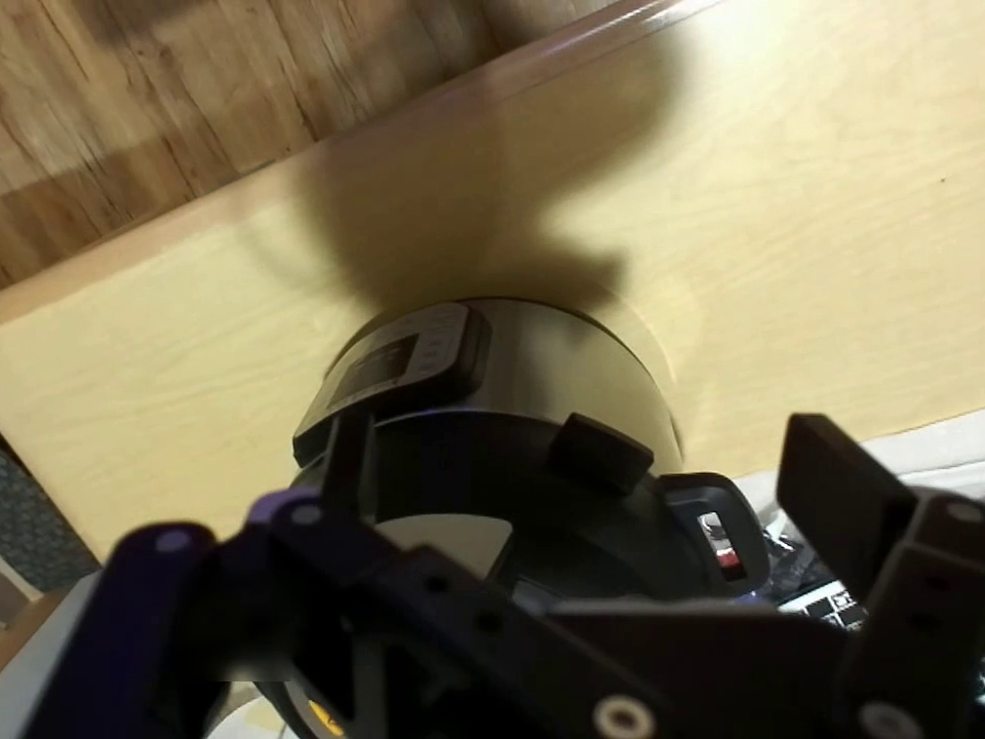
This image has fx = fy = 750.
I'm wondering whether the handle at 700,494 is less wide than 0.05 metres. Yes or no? Yes
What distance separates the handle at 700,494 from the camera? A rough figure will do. 39 centimetres
